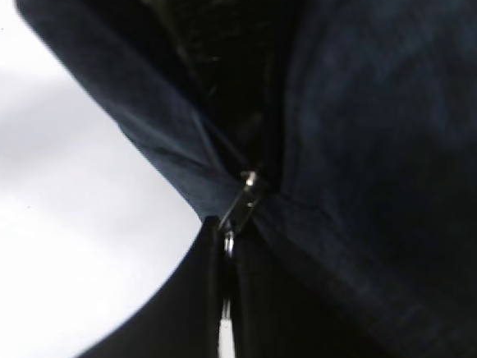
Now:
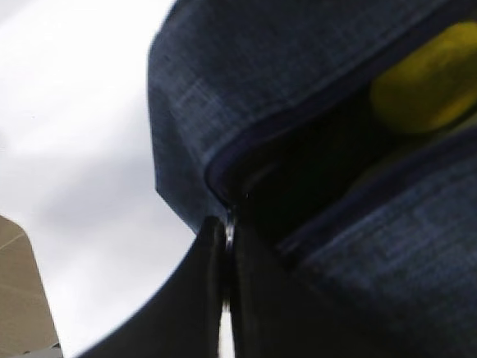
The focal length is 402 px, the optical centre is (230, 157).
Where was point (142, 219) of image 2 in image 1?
[88, 164]
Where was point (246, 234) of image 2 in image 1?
on the gripper
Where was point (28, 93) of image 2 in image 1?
[2, 4]
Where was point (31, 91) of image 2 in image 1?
[6, 3]
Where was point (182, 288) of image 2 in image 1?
on the gripper
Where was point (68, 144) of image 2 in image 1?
[27, 62]
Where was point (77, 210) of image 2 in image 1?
[10, 140]
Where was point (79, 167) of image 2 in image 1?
[30, 90]
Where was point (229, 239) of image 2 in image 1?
on the gripper
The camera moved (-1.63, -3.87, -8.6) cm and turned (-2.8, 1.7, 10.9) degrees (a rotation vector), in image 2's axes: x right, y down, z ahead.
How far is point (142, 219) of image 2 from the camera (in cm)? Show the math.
Match in image 1: (88, 164)
Lens distortion: small
Corrected for the turn = (88, 164) rotated by (2.8, -1.7, -10.9) degrees = (77, 173)
Shift in x = 77 - 142 = -65 px
Pixels from centre = 77 - 230 = -153 px
Depth = (focal length * move right - pixels from centre * move ahead) / shift = (402 * (-1.63) - (-153) * (-8.6)) / (-65) = (-655.26 - 1315.8) / (-65) = -1971.06 / (-65) = 30.3 cm
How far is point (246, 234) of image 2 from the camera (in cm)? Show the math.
Match in image 1: it moves with the camera, so can't triangulate
Depth by eye: about 10.2 cm
